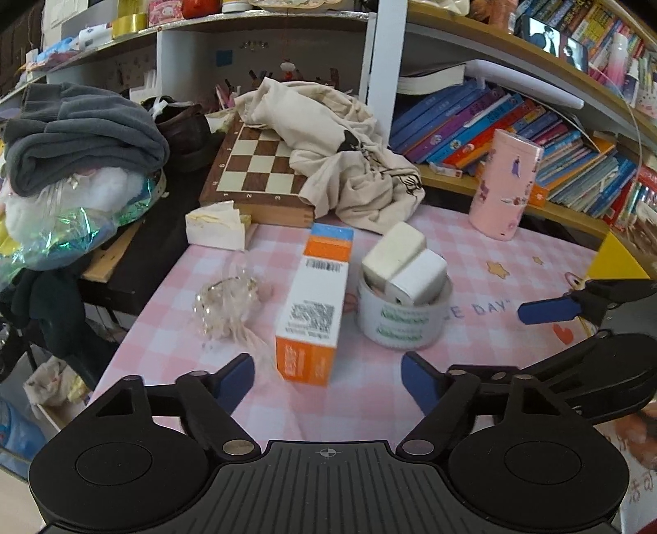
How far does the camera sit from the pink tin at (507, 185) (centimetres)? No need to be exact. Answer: Approximately 38 cm
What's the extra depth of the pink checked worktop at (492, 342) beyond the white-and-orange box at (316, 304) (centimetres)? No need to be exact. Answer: Approximately 5 cm
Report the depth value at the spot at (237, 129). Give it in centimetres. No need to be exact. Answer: Approximately 40 cm
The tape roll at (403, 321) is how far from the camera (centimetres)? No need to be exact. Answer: Approximately 23 cm
